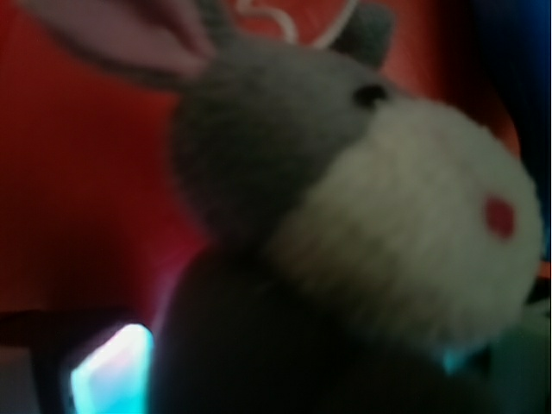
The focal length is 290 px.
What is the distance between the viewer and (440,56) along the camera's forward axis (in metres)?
0.064

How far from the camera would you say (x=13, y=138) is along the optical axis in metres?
0.062

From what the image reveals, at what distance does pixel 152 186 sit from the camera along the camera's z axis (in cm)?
6.6

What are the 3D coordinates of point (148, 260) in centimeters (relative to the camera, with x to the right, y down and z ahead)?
(-2.7, 1.2, 6.8)

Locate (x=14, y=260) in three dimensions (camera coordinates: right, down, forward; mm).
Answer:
(-62, 12, 66)

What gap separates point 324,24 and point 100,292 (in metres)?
0.083

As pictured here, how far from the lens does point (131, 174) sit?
0.213 feet

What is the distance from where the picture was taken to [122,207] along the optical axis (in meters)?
0.066

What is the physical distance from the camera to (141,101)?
6.3 centimetres

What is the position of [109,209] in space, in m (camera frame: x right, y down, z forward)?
(-0.036, 0.000, 0.066)

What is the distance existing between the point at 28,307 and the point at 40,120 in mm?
47

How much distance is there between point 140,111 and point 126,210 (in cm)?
2.3

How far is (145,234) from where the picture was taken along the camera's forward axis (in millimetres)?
67

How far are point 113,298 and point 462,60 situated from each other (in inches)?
4.09

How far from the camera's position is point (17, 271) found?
66 mm

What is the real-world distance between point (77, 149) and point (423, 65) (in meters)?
0.083

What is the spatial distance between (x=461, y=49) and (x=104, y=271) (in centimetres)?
10.2

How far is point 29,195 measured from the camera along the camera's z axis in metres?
0.064
